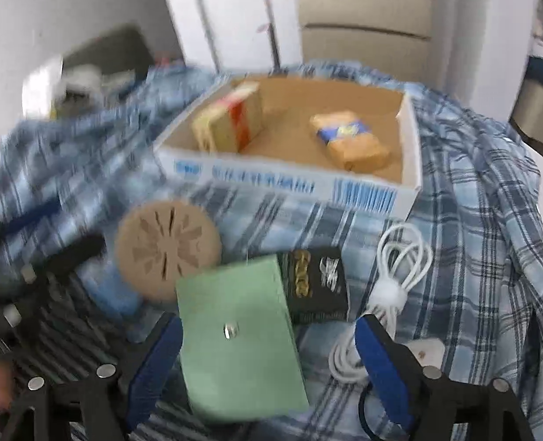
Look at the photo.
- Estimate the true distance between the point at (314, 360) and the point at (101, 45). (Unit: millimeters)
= 1051
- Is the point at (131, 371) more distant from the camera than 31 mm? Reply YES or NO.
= YES
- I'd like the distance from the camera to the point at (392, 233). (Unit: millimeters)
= 201
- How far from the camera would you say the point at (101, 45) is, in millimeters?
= 642
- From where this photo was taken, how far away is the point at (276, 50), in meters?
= 1.156
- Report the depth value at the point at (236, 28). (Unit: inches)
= 53.3
